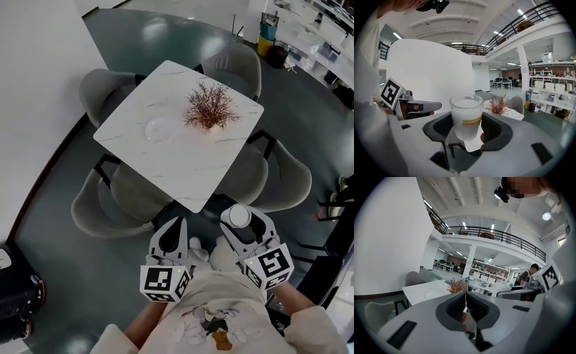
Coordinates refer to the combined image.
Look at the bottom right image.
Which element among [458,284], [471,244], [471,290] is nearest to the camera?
[458,284]

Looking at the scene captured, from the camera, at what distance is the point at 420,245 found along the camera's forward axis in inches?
41.50

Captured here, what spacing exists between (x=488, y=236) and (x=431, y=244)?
14.529 ft

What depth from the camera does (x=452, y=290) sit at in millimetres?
524

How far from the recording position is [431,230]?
120.8 centimetres

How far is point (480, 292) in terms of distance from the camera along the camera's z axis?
2809 mm

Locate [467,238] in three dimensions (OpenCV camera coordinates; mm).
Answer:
(95, -1524, 2660)

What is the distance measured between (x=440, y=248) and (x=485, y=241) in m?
4.45

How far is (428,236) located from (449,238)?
2.15 m

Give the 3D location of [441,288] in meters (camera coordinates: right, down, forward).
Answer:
(-0.367, 0.356, 0.725)

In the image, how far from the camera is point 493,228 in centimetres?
406.2

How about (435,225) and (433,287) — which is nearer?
(433,287)

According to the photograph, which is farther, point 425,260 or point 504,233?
point 425,260

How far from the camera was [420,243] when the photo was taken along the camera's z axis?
40.47 inches

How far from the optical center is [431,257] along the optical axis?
13.656 ft

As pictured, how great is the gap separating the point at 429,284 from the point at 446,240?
10.757 ft

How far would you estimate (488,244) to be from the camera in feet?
7.83

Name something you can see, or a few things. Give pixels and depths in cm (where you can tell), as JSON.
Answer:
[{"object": "dish", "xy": [429, 295], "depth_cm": 48.6}, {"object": "person", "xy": [526, 275]}]
